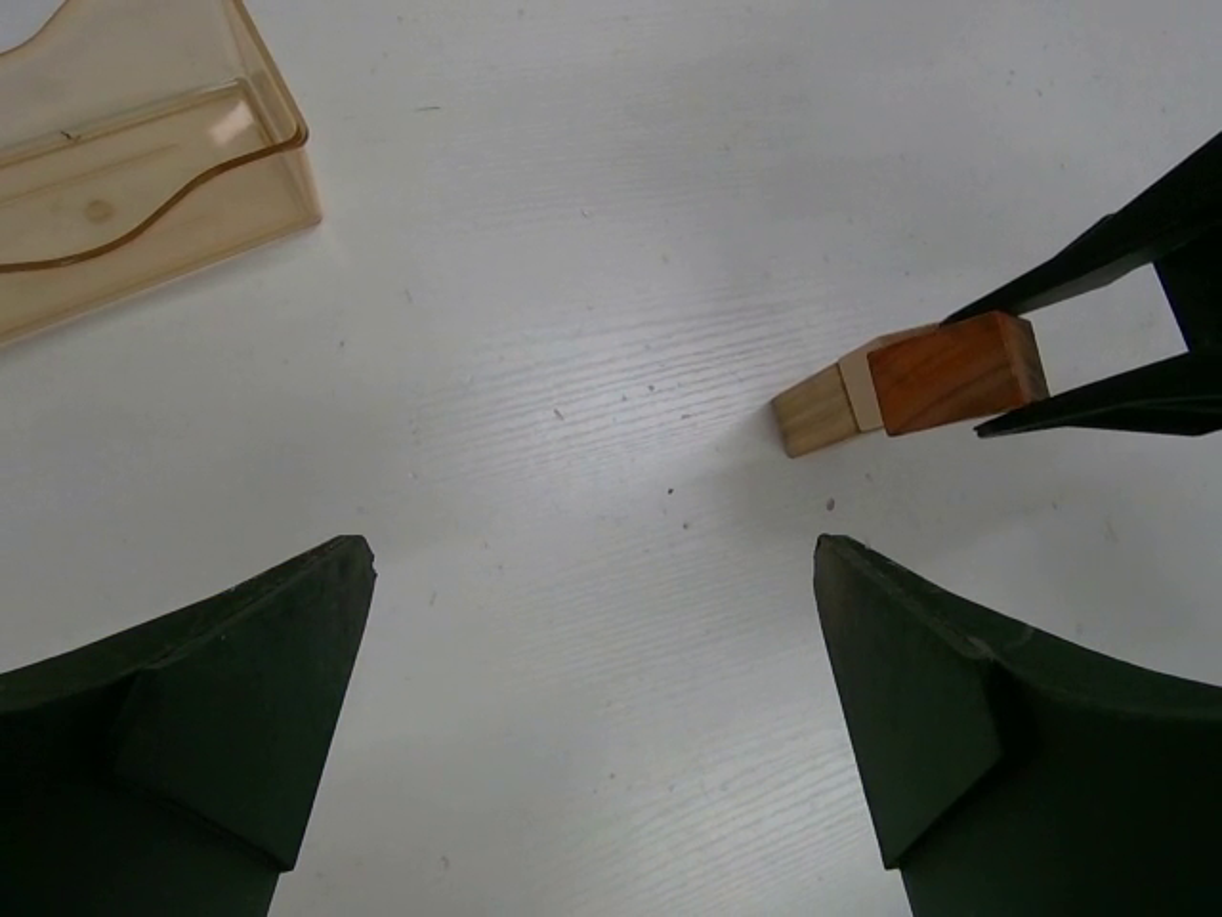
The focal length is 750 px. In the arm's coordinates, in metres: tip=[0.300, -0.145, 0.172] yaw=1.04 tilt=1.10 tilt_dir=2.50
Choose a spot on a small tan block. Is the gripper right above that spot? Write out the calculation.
Small tan block: at (816, 409)
Where the gripper would land: (514, 587)
Offset right in the image ~ 0.119 m
Offset up in the image ~ 0.071 m
Image right, in the arm's axes = (cos(yaw), sin(yaw)) = (cos(1.04), sin(1.04)) = (0.506, 0.862)
Image up, in the arm's axes = (-sin(yaw), cos(yaw)) = (-0.862, 0.506)
Move = offset right * image right + offset up * image up = 0.119 * (0.506, 0.862) + 0.071 * (-0.862, 0.506) = (-0.001, 0.139) m
Target = tip + move = (0.300, -0.145) + (-0.001, 0.139) = (0.299, -0.006) m
Length of the move = sqrt((-0.001)**2 + 0.139**2) = 0.139 m
Lined up (within 0.02 m)? 0.139 >= 0.02, so no
